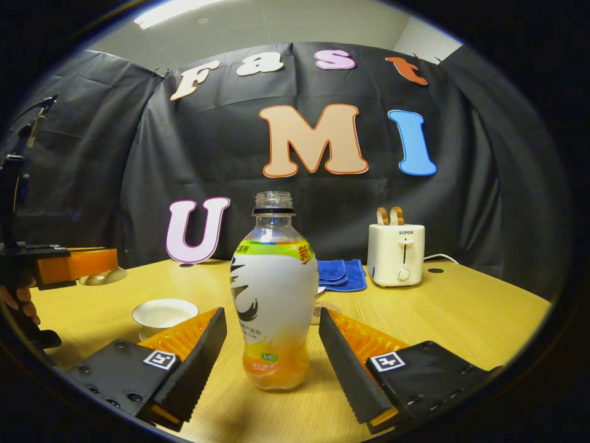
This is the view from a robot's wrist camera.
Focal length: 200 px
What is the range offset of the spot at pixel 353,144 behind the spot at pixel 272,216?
19.8 inches
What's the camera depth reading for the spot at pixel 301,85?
25.8 inches
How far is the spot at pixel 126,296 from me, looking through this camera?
12.9 inches
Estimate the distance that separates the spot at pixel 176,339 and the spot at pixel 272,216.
4.3 inches
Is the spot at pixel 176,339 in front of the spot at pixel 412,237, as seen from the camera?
yes
